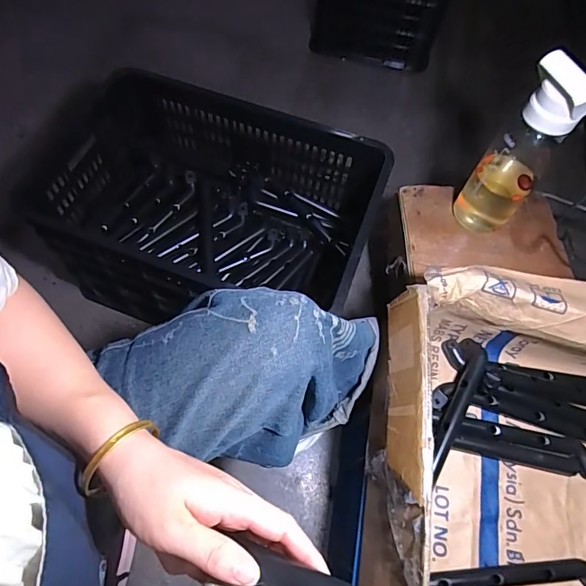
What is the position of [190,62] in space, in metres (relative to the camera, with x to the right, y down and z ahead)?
(-0.328, -0.732, 1.349)

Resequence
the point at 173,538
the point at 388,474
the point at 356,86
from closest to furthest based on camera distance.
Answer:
the point at 173,538 → the point at 388,474 → the point at 356,86

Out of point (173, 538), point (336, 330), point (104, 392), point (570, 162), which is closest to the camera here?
point (173, 538)

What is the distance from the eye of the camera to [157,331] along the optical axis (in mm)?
445

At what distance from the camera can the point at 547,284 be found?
0.580 m

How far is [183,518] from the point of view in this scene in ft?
0.861

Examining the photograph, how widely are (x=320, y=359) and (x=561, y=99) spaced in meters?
0.441

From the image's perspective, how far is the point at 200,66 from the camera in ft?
4.408

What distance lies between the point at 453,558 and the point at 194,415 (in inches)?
15.11

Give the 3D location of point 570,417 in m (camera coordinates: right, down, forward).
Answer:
(0.379, 0.171, 0.616)

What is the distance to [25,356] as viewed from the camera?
0.315m

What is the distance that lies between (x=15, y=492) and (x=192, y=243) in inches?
23.72

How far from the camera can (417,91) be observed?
1253 mm

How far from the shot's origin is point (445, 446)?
0.582 meters

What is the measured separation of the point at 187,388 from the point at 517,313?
42.5cm

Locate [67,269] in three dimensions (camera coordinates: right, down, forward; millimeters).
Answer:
(-428, -45, 797)

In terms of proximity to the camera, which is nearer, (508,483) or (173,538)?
(173,538)

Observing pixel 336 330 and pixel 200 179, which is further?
pixel 200 179

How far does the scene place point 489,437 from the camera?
0.603 m

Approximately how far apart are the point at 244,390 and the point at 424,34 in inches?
46.21

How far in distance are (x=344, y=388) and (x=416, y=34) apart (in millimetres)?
1040

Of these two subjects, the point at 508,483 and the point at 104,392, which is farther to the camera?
the point at 508,483

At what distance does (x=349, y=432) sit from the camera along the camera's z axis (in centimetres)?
79.2
